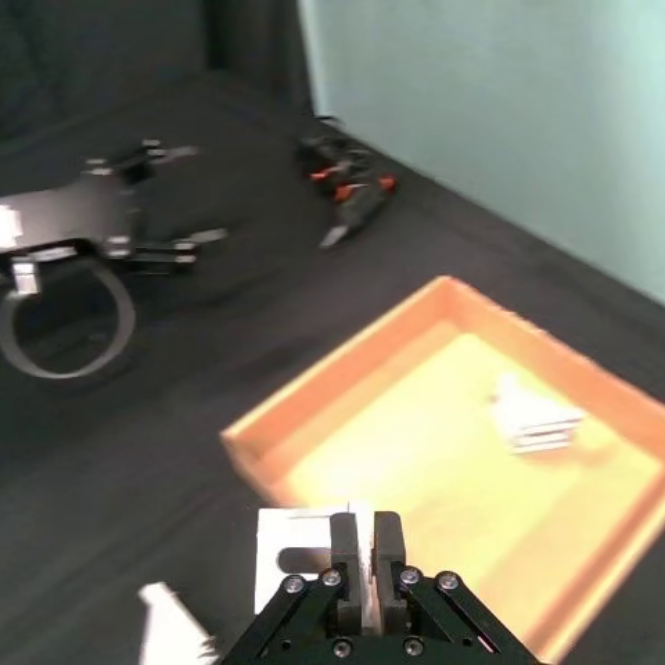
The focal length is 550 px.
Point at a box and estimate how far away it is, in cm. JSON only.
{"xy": [387, 426], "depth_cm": 36.9}
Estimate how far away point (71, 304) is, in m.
0.468
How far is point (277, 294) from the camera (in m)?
0.466
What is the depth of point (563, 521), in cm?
31.8
